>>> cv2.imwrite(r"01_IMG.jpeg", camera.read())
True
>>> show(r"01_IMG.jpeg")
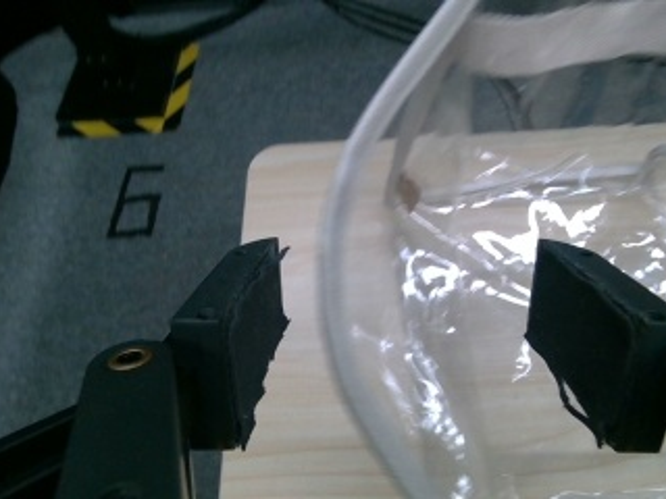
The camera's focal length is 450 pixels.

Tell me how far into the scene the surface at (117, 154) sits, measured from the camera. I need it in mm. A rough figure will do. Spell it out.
one thousand two hundred thirty-eight millimetres
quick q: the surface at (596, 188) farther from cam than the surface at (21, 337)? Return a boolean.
false
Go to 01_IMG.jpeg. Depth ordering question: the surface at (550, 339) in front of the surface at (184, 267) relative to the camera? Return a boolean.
true
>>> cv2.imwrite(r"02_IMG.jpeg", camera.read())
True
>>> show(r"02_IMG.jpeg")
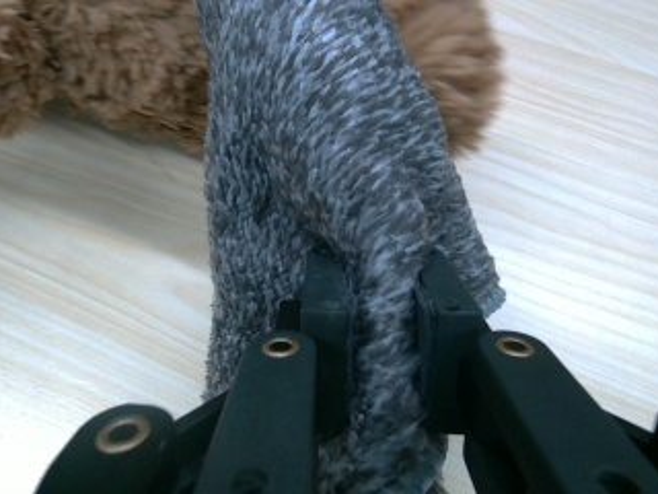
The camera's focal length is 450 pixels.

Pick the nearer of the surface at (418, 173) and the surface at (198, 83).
the surface at (418, 173)
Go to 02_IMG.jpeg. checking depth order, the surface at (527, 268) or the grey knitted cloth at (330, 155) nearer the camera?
the grey knitted cloth at (330, 155)
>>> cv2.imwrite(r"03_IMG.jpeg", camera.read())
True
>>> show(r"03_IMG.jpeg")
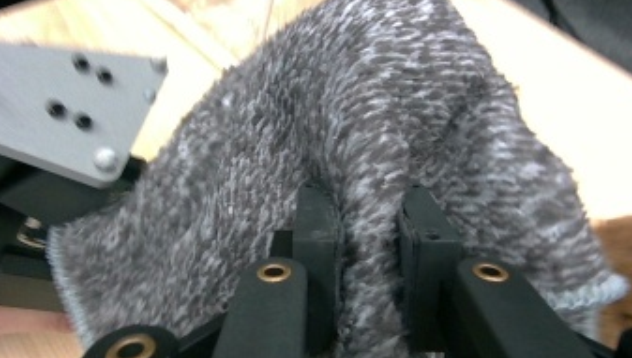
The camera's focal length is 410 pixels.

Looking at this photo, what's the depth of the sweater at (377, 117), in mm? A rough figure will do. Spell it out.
ninety-one millimetres
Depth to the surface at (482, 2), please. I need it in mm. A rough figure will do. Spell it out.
three hundred eighty millimetres
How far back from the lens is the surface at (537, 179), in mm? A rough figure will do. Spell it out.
eighty-eight millimetres
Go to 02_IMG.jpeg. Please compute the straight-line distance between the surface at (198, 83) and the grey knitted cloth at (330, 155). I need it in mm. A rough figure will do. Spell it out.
one hundred forty-one millimetres
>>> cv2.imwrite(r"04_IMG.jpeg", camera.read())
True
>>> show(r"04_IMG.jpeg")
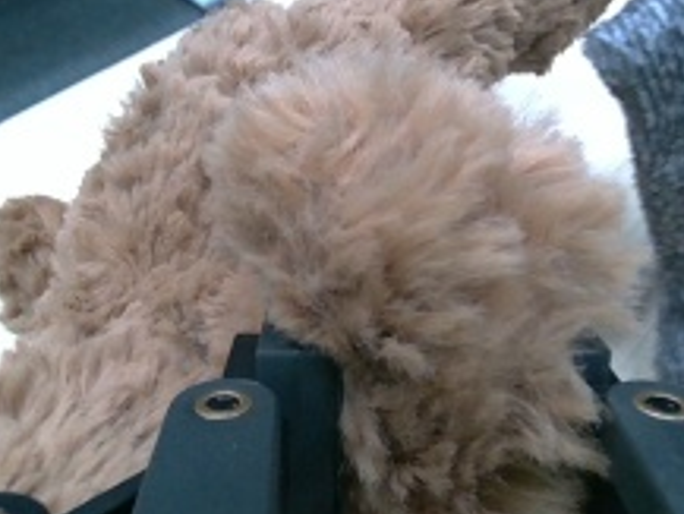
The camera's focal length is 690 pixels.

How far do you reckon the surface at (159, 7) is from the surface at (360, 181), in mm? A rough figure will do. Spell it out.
one thousand nine hundred four millimetres
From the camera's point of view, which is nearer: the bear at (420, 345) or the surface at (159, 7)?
the bear at (420, 345)
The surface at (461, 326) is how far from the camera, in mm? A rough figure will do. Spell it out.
seventy-six millimetres
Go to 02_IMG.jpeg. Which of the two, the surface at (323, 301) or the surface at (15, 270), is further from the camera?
the surface at (15, 270)
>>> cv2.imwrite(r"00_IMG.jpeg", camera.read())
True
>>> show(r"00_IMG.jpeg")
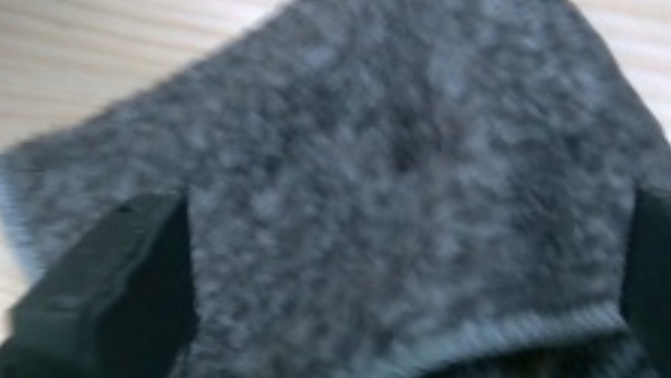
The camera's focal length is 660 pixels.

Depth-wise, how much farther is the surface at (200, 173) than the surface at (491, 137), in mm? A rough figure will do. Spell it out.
forty millimetres
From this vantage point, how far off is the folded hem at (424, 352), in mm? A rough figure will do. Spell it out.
ninety-eight millimetres
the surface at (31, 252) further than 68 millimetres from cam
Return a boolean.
true
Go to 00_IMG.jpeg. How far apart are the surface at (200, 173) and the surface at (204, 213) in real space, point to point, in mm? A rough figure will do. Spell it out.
ten millimetres
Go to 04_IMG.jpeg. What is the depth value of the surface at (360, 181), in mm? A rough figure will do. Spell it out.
eighty-two millimetres
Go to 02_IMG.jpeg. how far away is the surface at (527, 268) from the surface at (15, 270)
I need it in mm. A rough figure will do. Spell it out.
two hundred thirty-eight millimetres
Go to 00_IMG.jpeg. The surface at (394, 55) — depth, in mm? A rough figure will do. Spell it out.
one hundred forty-nine millimetres
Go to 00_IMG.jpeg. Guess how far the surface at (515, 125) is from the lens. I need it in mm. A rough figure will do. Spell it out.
one hundred twenty-nine millimetres
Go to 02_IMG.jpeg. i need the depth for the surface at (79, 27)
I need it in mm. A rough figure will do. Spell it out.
one hundred eighty-seven millimetres
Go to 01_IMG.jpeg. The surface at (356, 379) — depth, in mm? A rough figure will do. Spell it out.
two hundred eighty-three millimetres
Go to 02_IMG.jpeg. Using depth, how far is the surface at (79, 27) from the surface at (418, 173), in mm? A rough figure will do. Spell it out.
one hundred seventy-four millimetres
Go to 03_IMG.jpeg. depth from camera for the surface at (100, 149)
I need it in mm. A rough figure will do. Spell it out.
one hundred five millimetres
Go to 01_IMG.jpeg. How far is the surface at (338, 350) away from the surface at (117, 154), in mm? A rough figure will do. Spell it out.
one thousand one hundred fifty millimetres
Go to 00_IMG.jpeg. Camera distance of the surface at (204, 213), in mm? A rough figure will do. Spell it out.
one hundred sixty-five millimetres
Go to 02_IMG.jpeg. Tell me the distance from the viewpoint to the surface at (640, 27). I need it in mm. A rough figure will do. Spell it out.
two hundred ninety millimetres
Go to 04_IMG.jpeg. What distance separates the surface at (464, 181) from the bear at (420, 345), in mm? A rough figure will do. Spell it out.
twenty-one millimetres
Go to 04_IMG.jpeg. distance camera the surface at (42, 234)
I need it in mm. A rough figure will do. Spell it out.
two hundred forty-nine millimetres
